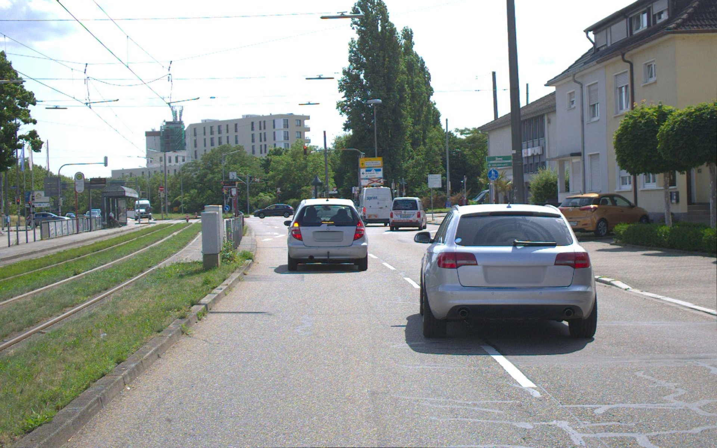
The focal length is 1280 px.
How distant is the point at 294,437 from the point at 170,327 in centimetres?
592

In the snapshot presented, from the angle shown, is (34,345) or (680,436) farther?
(34,345)

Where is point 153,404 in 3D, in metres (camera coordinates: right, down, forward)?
(-1.52, 1.38, 9.58)

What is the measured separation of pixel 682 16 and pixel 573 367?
35.1 m

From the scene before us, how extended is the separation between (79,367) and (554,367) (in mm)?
4345

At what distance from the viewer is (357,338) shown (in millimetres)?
14000

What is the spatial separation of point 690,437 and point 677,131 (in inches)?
984

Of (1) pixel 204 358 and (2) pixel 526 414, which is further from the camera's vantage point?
(1) pixel 204 358

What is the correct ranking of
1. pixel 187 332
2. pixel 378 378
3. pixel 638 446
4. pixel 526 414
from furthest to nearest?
pixel 187 332 > pixel 378 378 > pixel 526 414 > pixel 638 446

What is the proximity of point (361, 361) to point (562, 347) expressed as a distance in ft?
7.60

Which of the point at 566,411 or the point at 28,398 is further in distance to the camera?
the point at 28,398

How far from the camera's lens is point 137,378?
1040 centimetres

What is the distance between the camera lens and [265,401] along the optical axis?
972cm

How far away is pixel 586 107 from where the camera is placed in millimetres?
56137

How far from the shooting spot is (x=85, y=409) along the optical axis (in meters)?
8.83

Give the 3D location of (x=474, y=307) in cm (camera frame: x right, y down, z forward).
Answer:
(117, 86, 1264)

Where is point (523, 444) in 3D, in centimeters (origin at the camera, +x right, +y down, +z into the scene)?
(106, 142, 812)

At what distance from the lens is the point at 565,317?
41.3 feet

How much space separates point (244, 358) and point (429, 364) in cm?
179

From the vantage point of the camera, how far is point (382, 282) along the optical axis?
22.9 meters

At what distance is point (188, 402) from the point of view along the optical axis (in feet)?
32.1

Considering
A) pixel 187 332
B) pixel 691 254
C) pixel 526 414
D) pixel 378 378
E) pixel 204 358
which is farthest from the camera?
pixel 691 254

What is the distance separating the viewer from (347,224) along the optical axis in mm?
27189
